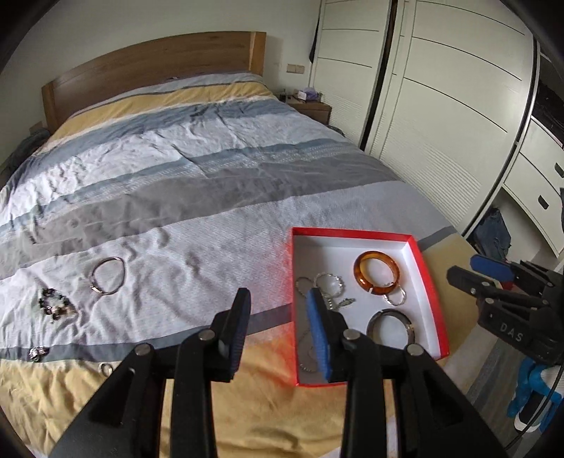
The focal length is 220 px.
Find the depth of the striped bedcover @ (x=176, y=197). 37.6 cm
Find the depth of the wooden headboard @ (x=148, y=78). 101.5 cm
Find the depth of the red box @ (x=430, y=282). 25.3 cm
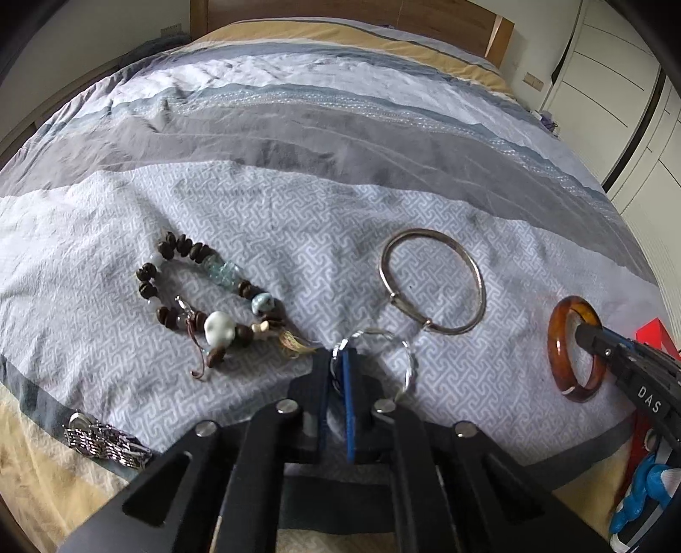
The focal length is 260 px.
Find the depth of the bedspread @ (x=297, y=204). 15.0 cm
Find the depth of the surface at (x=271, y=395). 9.3 cm
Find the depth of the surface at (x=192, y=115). 22.3 cm
